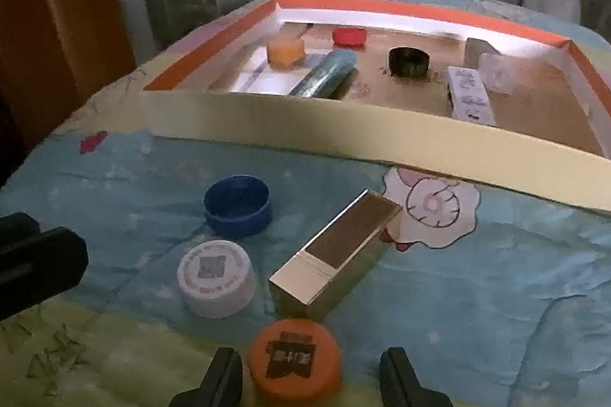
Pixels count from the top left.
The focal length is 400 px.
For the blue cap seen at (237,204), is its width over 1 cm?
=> yes
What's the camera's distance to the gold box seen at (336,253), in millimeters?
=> 140
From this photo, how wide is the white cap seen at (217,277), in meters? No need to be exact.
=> 0.03
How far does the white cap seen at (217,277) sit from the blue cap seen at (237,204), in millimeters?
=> 44
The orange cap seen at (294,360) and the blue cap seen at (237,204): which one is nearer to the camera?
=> orange cap
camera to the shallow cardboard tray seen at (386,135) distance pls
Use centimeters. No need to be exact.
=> 18
